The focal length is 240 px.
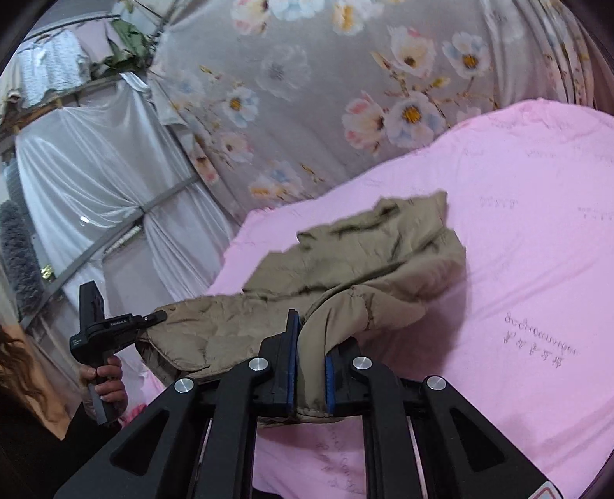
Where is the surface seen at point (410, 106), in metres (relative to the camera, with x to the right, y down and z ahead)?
(0.350, -0.489, 0.655)

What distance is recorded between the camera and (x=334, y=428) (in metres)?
0.20

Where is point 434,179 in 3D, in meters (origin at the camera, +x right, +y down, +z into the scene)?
(0.343, -0.190, 0.563)

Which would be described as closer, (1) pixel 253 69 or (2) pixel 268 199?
(1) pixel 253 69

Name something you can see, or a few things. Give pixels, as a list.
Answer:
- pink sheet (521, 269)

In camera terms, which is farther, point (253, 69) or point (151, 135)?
point (151, 135)

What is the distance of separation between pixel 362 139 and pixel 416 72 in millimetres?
335

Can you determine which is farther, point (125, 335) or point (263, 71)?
point (263, 71)

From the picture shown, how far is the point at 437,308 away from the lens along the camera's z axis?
27.8 centimetres

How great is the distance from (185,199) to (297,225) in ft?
1.71

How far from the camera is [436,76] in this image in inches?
21.25

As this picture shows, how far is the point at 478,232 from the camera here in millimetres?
330

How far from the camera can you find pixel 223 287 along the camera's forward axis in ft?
2.84

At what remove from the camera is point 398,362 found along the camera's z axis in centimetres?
25.0

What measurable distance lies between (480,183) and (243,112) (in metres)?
0.85

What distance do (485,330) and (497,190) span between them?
32.6 cm

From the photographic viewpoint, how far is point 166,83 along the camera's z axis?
0.76 metres

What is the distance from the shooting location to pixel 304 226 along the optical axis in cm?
87.4
